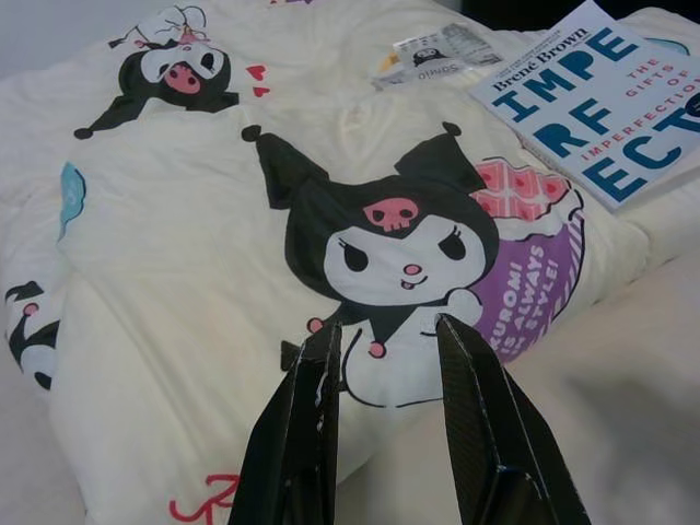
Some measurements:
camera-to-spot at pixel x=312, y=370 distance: 8.9 centimetres
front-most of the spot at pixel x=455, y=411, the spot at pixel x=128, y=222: the spot at pixel x=455, y=411
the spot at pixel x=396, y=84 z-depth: 43.8 centimetres
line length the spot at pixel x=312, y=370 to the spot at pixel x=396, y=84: 40.3 centimetres
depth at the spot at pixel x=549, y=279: 29.9 centimetres
